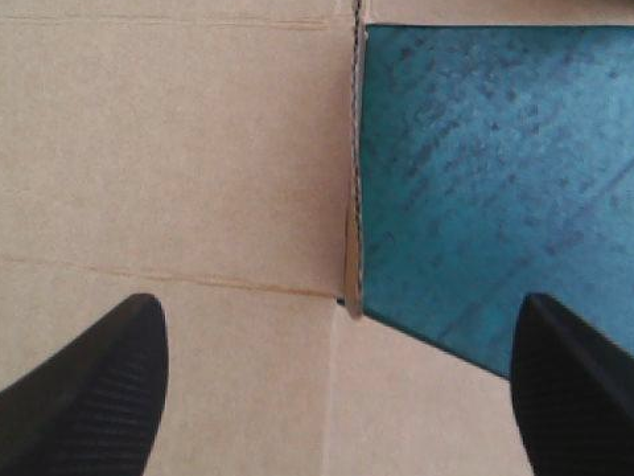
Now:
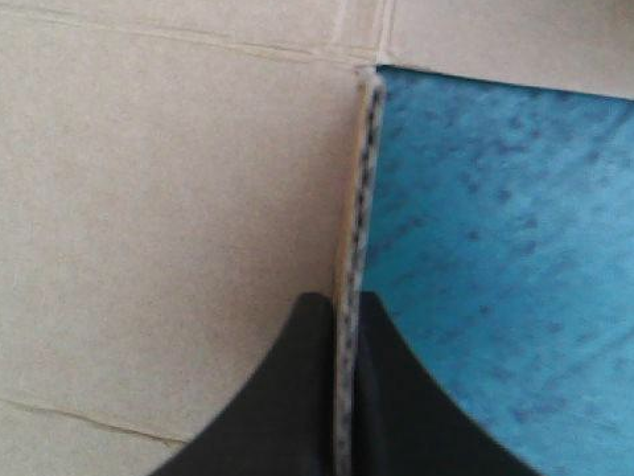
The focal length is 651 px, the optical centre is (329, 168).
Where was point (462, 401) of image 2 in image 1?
[506, 246]
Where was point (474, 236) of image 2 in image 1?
[496, 126]
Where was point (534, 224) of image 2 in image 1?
[536, 111]
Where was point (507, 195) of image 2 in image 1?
[514, 94]
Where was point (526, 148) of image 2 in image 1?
[522, 62]
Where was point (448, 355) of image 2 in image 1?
[487, 213]
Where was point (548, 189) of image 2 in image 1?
[542, 87]
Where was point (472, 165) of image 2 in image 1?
[487, 79]
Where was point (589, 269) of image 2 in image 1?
[578, 138]
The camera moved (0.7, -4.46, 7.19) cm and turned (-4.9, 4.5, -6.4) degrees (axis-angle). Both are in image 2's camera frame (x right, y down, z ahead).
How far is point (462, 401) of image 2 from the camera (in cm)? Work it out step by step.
Match in image 1: (506, 246)
Lens distortion: small
Corrected for the turn = (506, 246) rotated by (4.9, -4.5, 6.4) degrees = (445, 205)
Parallax in y = 205 - 401 = -196 px
Pixels from centre = 205 - 168 = 37 px
Depth = (focal length * move down - pixels from centre * move ahead) / parallax = (651 * (-4.46) - 37 * 7.19) / (-196) = (-2903.46 - 266.03) / (-196) = -3169.49 / (-196) = 16.2 cm
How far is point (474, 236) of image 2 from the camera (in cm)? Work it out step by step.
Match in image 1: (496, 126)
Lens distortion: small
Corrected for the turn = (496, 126) rotated by (4.9, -4.5, 6.4) degrees = (450, 87)
Parallax in y = 87 - 236 = -149 px
Pixels from centre = 87 - 168 = -81 px
Depth = (focal length * move down - pixels from centre * move ahead) / parallax = (651 * (-4.46) - (-81) * 7.19) / (-149) = (-2903.46 - (-582.39)) / (-149) = -2321.07 / (-149) = 15.6 cm
